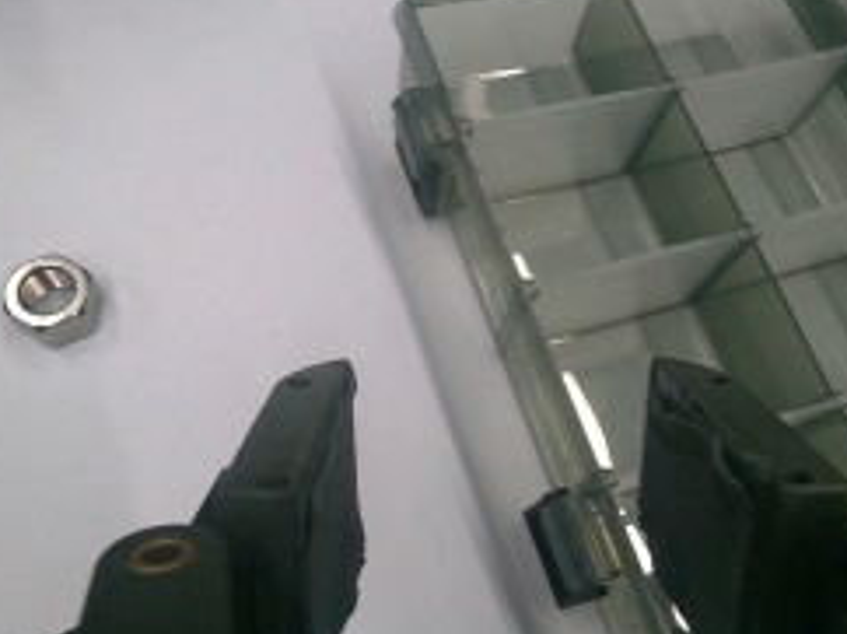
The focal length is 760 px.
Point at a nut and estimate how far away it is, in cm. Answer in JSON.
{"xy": [54, 299], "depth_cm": 20.8}
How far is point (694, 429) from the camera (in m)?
0.084
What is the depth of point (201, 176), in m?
0.230
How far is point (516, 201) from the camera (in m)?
0.239
